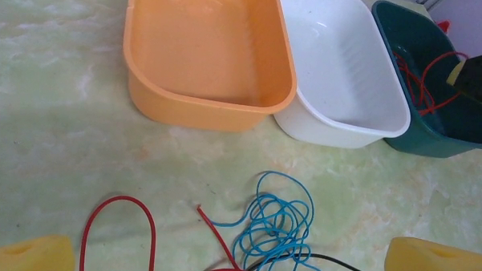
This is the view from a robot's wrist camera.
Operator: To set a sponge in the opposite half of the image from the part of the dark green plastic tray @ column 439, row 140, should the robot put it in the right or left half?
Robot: left
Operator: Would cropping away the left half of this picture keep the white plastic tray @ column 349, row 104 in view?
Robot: yes
